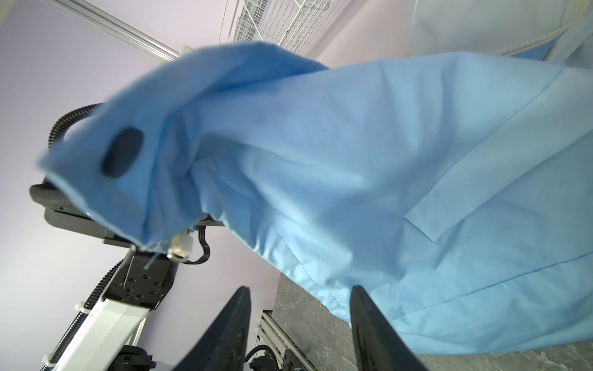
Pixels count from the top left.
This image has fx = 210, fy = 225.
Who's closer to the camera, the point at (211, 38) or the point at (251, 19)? The point at (251, 19)
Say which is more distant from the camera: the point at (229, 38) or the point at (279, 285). The point at (279, 285)
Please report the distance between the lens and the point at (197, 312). 0.652 meters
